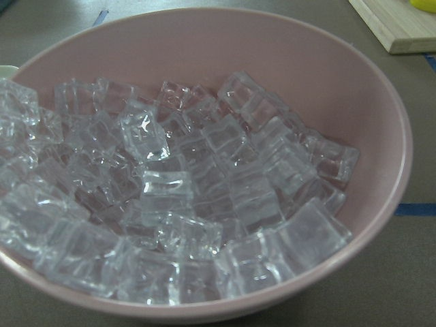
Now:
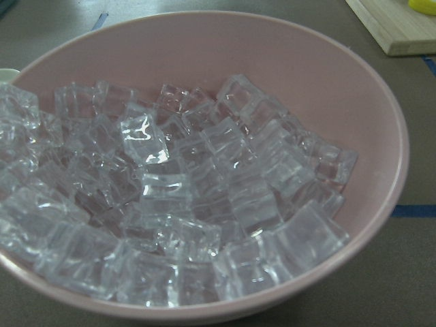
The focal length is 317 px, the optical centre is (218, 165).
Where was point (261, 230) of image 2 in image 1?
[263, 228]
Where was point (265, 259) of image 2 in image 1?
[267, 257]
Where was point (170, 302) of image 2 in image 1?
[171, 300]
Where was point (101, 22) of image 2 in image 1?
[102, 19]
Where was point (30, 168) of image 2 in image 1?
[30, 165]
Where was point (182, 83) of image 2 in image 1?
[182, 80]
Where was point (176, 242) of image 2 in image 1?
[177, 240]
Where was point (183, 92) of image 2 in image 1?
[184, 90]
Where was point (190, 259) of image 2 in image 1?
[191, 257]
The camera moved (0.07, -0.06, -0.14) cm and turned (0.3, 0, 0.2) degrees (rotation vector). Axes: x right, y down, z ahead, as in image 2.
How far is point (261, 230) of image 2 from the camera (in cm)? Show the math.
Match in image 1: (263, 228)
Lens distortion: small
With the camera's turn undone = (263, 228) rotated by (-0.3, 0, -0.2) degrees = (263, 230)
Shift in x = 263 - 261 = 2 px, too small to triangulate
Depth: about 16.3 cm
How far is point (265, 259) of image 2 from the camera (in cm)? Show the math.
Match in image 1: (267, 257)
Lens distortion: small
With the camera's turn undone = (267, 257) rotated by (-0.3, 0, -0.2) degrees = (267, 259)
Shift in x = 267 - 265 = 2 px, too small to triangulate
Depth: about 11.2 cm
